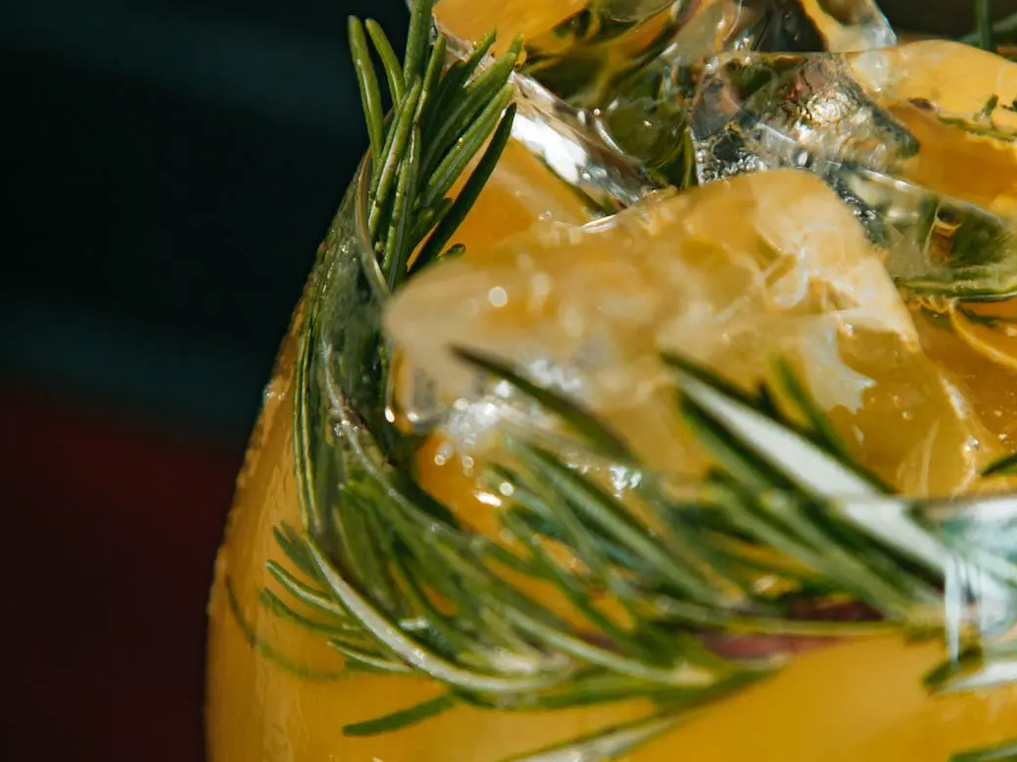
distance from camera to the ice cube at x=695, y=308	4.8 in
